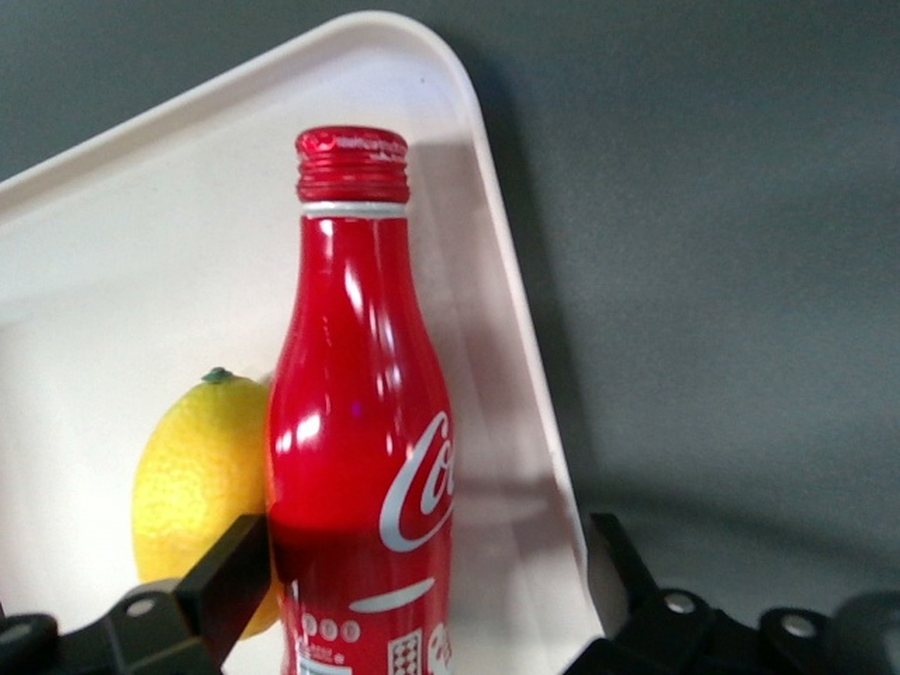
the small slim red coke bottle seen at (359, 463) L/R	left
